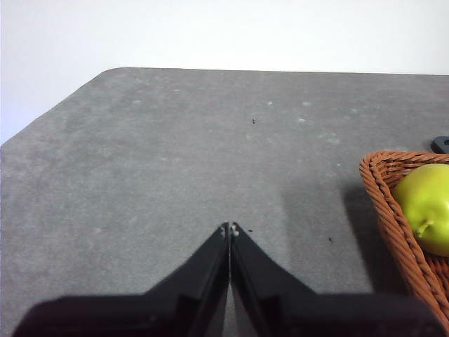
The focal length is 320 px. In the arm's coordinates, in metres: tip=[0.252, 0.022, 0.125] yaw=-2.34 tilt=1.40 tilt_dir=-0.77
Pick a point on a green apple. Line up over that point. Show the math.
Green apple: pixel (427, 207)
Where the gripper would land: below the picture
Error right in the picture ≈ 0.142 m
Error up in the picture ≈ 0.083 m
Picture right, in the arm's axes = (cos(yaw), sin(yaw)) = (cos(-2.34), sin(-2.34)) = (-0.696, -0.718)
Picture up, in the arm's axes = (-sin(yaw), cos(yaw)) = (0.718, -0.696)
Move = error right * picture right + error up * picture up = 0.142 * (-0.696, -0.718) + 0.083 * (0.718, -0.696) = (-0.039, -0.160) m
Target = tip + move = (0.252, 0.022) + (-0.039, -0.160) = (0.213, -0.138) m
Distance to move = sqrt((-0.039)^2 + (-0.160)^2) = 0.165 m
Already lined up (within 0.02 m)? 0.165 >= 0.02, so no
